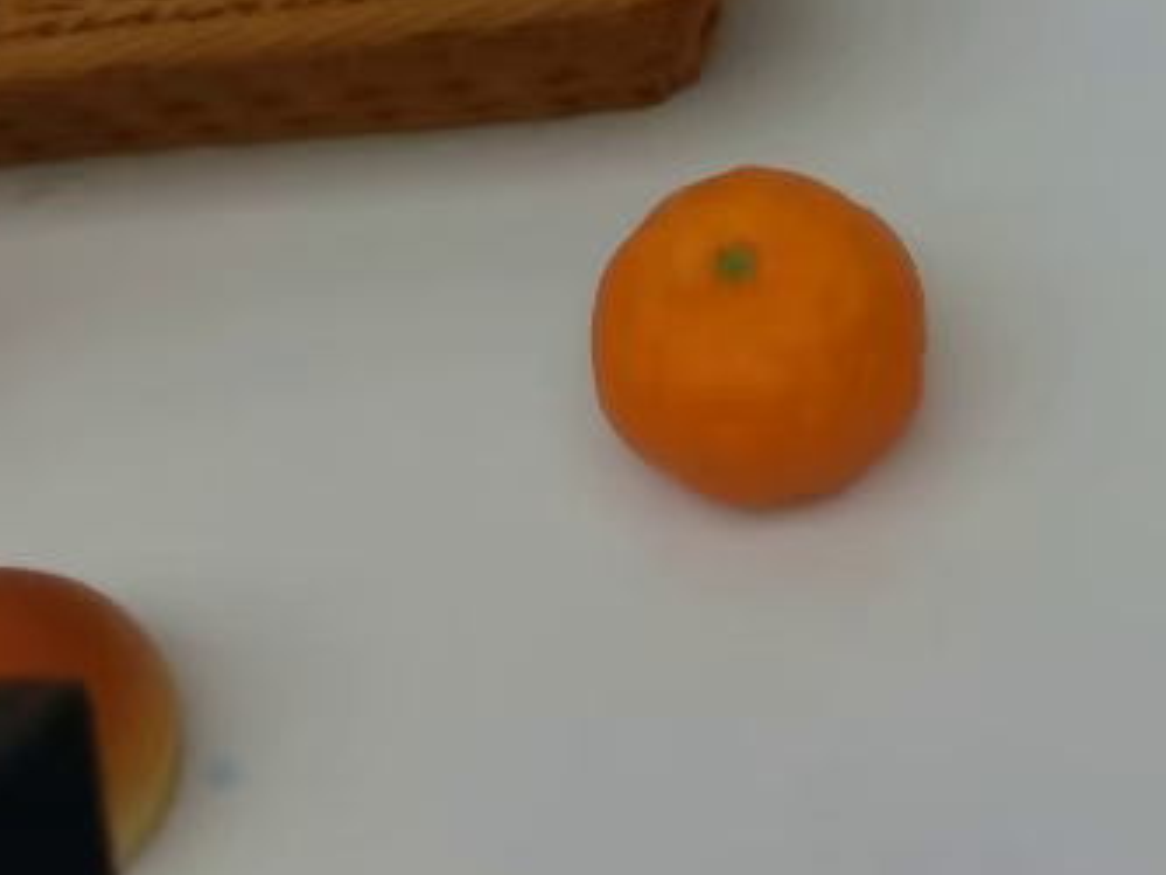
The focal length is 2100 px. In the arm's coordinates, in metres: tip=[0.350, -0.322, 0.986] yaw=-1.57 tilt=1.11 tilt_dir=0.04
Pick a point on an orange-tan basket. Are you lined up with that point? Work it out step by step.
Orange-tan basket: at (236, 57)
Spot straight below the gripper: below the picture
Error right in the picture ≈ -0.143 m
Error up in the picture ≈ 0.300 m
Picture right, in the arm's axes = (cos(yaw), sin(yaw)) = (cos(-1.57), sin(-1.57)) = (0.001, -1.000)
Picture up, in the arm's axes = (-sin(yaw), cos(yaw)) = (1.000, 0.001)
Move = error right × picture right + error up × picture up = -0.143 × (0.001, -1.000) + 0.300 × (1.000, 0.001) = (0.300, 0.143) m
New position = tip + move = (0.350, -0.322) + (0.300, 0.143) = (0.650, -0.179) m
Length of the move = √(0.300² + 0.143²) = 0.332 m
Lined up (within 0.02 m)? 0.332 ≥ 0.02, so no
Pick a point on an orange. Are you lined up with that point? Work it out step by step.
Orange: at (758, 337)
Spot straight below the gripper: below the picture
Error right in the picture ≈ -0.022 m
Error up in the picture ≈ 0.206 m
Picture right, in the arm's axes = (cos(yaw), sin(yaw)) = (cos(-1.57), sin(-1.57)) = (0.001, -1.000)
Picture up, in the arm's axes = (-sin(yaw), cos(yaw)) = (1.000, 0.001)
Move = error right × picture right + error up × picture up = -0.022 × (0.001, -1.000) + 0.206 × (1.000, 0.001) = (0.206, 0.022) m
New position = tip + move = (0.350, -0.322) + (0.206, 0.022) = (0.556, -0.300) m
Length of the move = √(0.206² + 0.022²) = 0.207 m
Lined up (within 0.02 m)? 0.207 ≥ 0.02, so no
